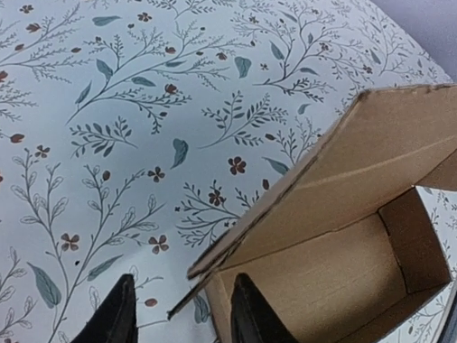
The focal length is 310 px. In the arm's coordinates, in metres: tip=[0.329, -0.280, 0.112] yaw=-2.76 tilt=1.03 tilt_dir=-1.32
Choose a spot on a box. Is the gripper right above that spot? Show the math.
Box: pixel (338, 246)
Spot straight below the gripper: (150, 299)
Error right in the picture ≈ 0.149 m
Error up in the picture ≈ 0.034 m
Picture right, in the arm's axes = (cos(yaw), sin(yaw)) = (cos(-2.76), sin(-2.76)) = (-0.928, -0.372)
Picture up, in the arm's axes = (-sin(yaw), cos(yaw)) = (0.372, -0.928)
Move = error right · picture right + error up · picture up = 0.149 · (-0.928, -0.372) + 0.034 · (0.372, -0.928) = (-0.126, -0.087) m
Goal = tip + move = (0.329, -0.280) + (-0.126, -0.087) = (0.203, -0.367) m
Distance to move = √((-0.126)² + (-0.087)²) = 0.153 m
Lined up (within 0.02 m)? 0.153 ≥ 0.02, so no
